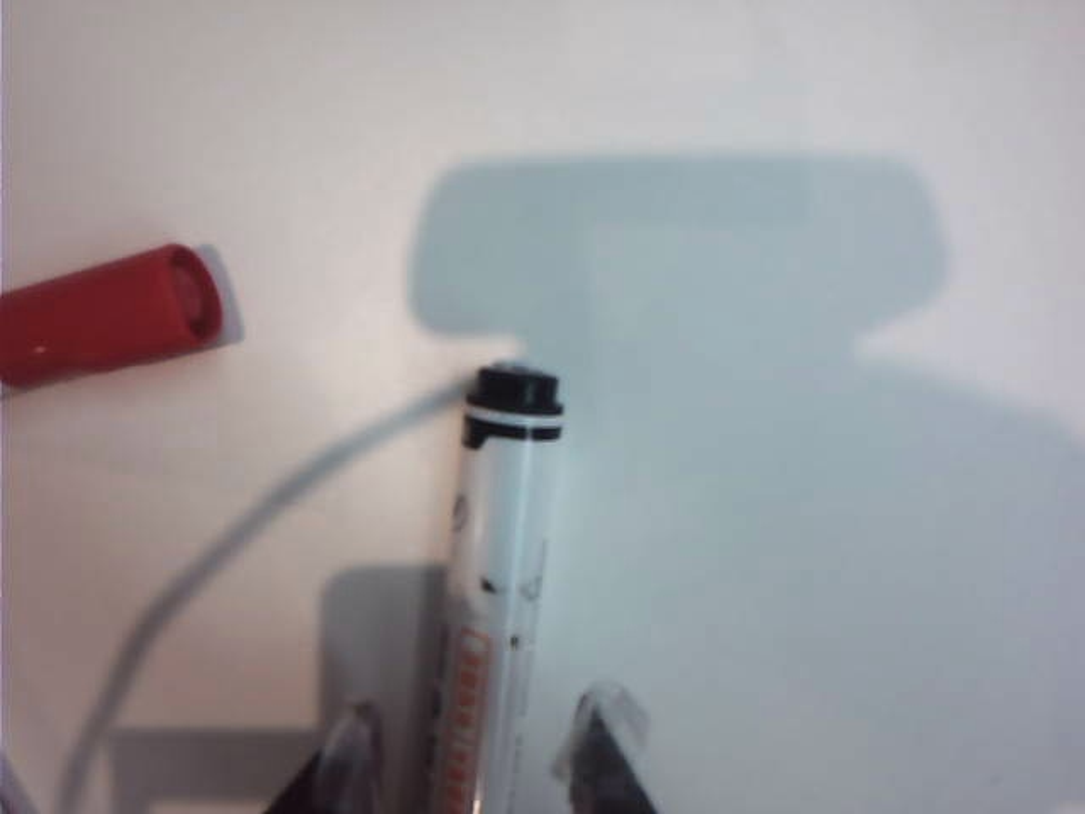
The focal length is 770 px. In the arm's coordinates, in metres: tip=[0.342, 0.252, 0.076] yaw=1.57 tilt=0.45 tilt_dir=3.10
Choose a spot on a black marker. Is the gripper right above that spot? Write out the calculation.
Black marker: pixel (495, 594)
Spot straight below the gripper: (492, 638)
Error right in the image ≈ 0.001 m
Error up in the image ≈ 0.007 m
Image right, in the arm's axes = (cos(yaw), sin(yaw)) = (cos(1.57), sin(1.57)) = (0.001, 1.000)
Image up, in the arm's axes = (-sin(yaw), cos(yaw)) = (-1.000, 0.001)
Move = error right · image right + error up · image up = 0.001 · (0.001, 1.000) + 0.007 · (-1.000, 0.001) = (-0.007, 0.001) m
New position = tip + move = (0.342, 0.252) + (-0.007, 0.001) = (0.335, 0.253) m
Length of the move = √((-0.007)² + 0.001²) = 0.007 m
Lined up (within 0.02 m)? 0.007 < 0.02, so yes
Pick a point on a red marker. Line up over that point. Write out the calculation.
Red marker: pixel (107, 316)
Spot straight below the gripper: (492, 638)
Error right in the image ≈ -0.055 m
Error up in the image ≈ 0.048 m
Image right, in the arm's axes = (cos(yaw), sin(yaw)) = (cos(1.57), sin(1.57)) = (0.001, 1.000)
Image up, in the arm's axes = (-sin(yaw), cos(yaw)) = (-1.000, 0.001)
Move = error right · image right + error up · image up = -0.055 · (0.001, 1.000) + 0.048 · (-1.000, 0.001) = (-0.048, -0.055) m
New position = tip + move = (0.342, 0.252) + (-0.048, -0.055) = (0.294, 0.197) m
Length of the move = √((-0.048)² + (-0.055)²) = 0.073 m
Lined up already (within 0.02 m)? 0.073 ≥ 0.02, so no
